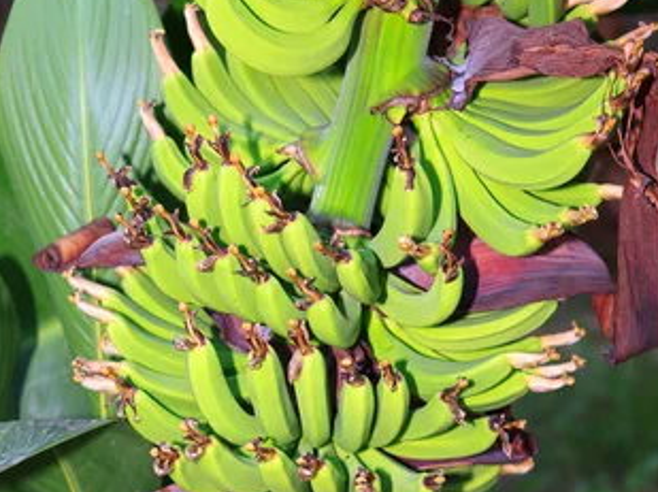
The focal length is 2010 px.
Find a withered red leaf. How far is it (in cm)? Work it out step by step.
Pixel: (644, 224)
Edges: (635, 354), (654, 54)
Apparent span = √((654 - 635)² + (354 - 54)²) = 301 px
True span ≈ 16.7 cm
Distance from the camera = focal length × true span / apparent span = 2010 × 16.7 / 301 = 111.5 cm
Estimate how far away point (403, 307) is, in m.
1.136
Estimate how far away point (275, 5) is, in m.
1.142
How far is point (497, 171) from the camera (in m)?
1.131
